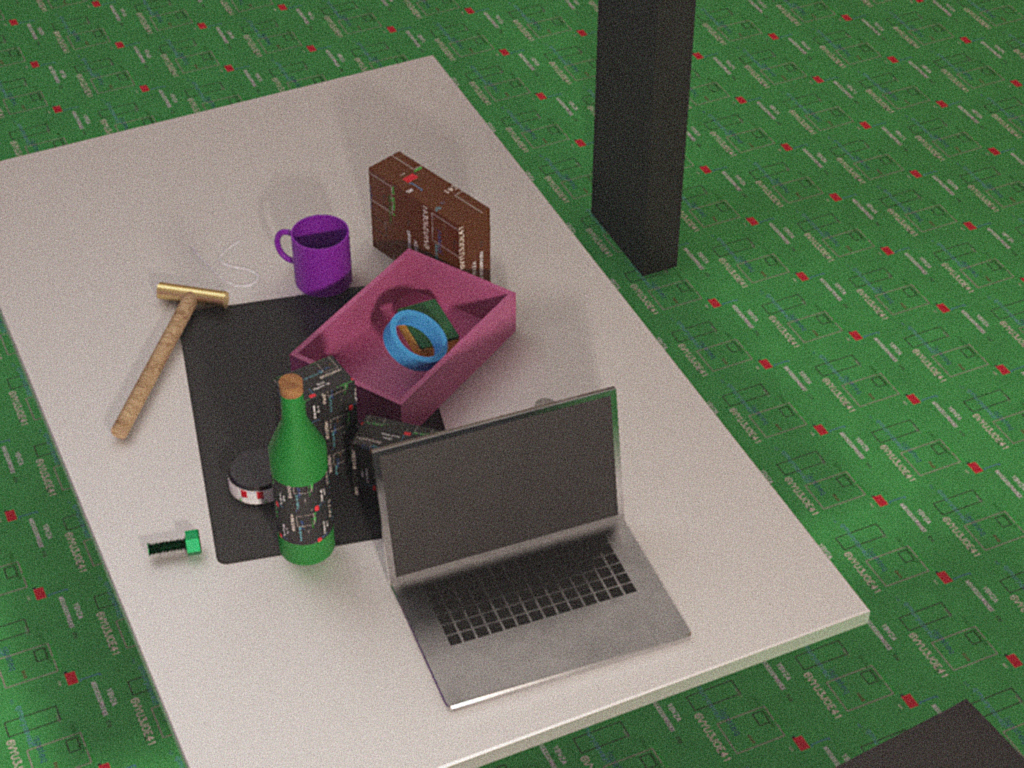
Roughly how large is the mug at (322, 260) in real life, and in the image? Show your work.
Real size: about 13.1 cm
Edges: (302, 219), (339, 293)
Size in the image = sqrt((339 - 302)^2 + (293 - 219)^2) = 83 px
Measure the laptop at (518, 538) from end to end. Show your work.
Real size: about 34.8 cm
Edges: (483, 420), (561, 678)
Size in the image = sqrt((561 - 483)^2 + (678 - 420)^2) = 270 px
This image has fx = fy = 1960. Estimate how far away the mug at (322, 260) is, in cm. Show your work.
Depth = focal length * real size / size in the image = 1960 * 13.1 / 83 = 309.3 cm
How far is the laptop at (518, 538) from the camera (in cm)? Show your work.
Depth = focal length * real size / size in the image = 1960 * 34.8 / 270 = 252.6 cm
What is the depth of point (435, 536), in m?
2.606
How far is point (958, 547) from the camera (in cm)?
352.2
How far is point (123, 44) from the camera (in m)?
4.768
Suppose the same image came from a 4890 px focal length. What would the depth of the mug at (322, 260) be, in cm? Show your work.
Depth = focal length * real size / size in the image = 4890 * 13.1 / 83 = 771.8 cm
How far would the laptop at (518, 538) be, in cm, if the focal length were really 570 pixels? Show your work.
Depth = focal length * real size / size in the image = 570 * 34.8 / 270 = 73.5 cm
